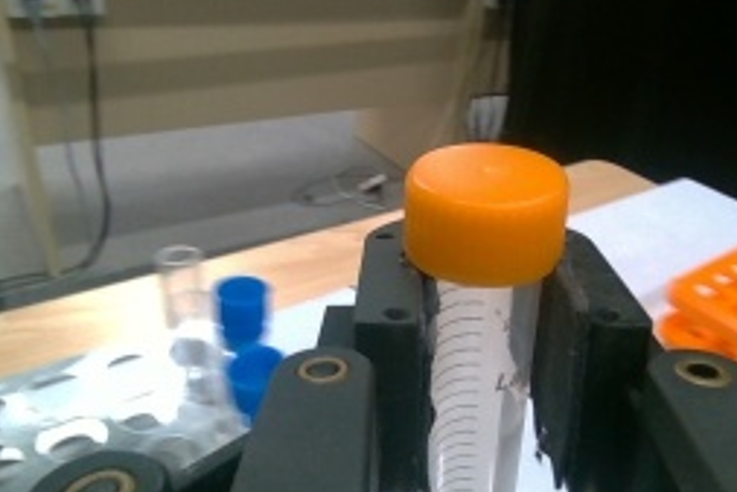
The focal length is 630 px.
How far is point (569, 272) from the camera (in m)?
0.089
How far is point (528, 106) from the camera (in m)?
1.502
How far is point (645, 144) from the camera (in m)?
1.388
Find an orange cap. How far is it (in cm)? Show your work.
Pixel: (485, 216)
Edge pixels: (406, 215), (566, 215)
Size in pixels = 566 - 406 = 160 px
True size ~ 2.2 cm
Distance from the camera = focal length * true size / size in pixels = 630 * 2.2 / 160 = 8.7 cm
